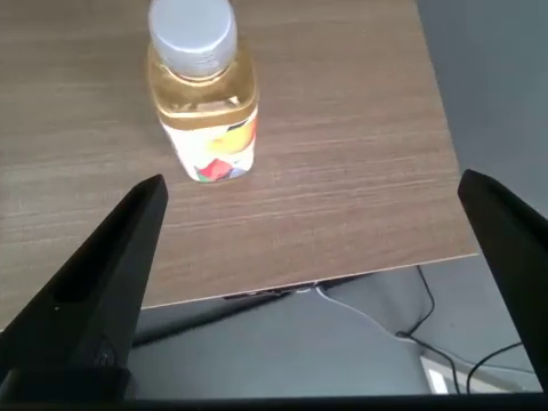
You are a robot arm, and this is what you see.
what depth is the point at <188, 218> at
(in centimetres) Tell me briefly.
Looking through the camera, the point at <188, 218> is about 32.6 centimetres away.
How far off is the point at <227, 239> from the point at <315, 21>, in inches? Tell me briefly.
The distance of the point at <315, 21> from the point at <227, 239> is about 9.3 inches.
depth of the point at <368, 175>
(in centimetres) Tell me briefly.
The distance between the lens and the point at <368, 175> is 35.0 centimetres.
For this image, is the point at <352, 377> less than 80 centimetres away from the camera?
no
